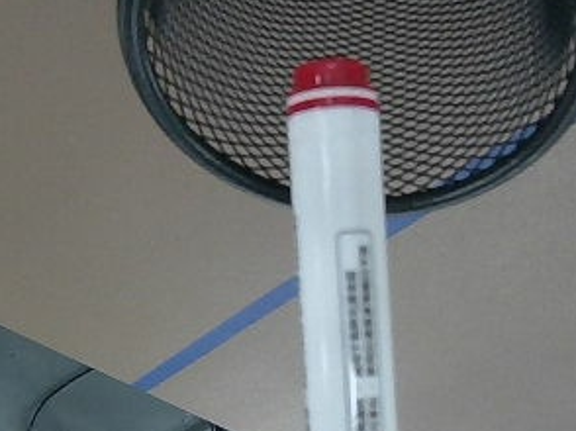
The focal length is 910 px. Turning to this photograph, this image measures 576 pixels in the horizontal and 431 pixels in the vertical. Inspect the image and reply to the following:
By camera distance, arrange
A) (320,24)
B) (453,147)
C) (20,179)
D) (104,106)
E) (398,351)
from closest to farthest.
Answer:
(453,147)
(320,24)
(104,106)
(20,179)
(398,351)

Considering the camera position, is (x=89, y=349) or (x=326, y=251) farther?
(x=89, y=349)

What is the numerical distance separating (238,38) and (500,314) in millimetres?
220

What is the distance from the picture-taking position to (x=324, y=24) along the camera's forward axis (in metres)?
0.223

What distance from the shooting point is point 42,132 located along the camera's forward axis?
321 mm

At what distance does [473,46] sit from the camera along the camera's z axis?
21.3 centimetres

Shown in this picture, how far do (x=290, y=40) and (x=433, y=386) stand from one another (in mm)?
252

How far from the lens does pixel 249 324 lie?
39.4cm

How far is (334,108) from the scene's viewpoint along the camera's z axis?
0.136 m

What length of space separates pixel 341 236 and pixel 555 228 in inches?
9.03

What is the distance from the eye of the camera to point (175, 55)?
187 mm

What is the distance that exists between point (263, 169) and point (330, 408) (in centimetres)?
7.3

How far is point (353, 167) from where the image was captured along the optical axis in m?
0.135

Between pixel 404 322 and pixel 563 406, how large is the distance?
0.106 meters

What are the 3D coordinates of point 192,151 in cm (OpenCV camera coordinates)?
(-1.9, -1.3, 18.6)

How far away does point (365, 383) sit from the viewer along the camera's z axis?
13.4cm

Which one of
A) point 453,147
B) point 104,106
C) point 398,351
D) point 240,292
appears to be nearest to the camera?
point 453,147

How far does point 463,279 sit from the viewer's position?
1.208 feet

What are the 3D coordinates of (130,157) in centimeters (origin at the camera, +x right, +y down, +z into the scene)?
(-5.6, -2.0, 32.8)

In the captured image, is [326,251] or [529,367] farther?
[529,367]

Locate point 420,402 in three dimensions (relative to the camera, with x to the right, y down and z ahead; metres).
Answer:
(0.065, 0.091, 0.437)

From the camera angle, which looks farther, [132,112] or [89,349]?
[89,349]

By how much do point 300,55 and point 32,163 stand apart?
15.1cm
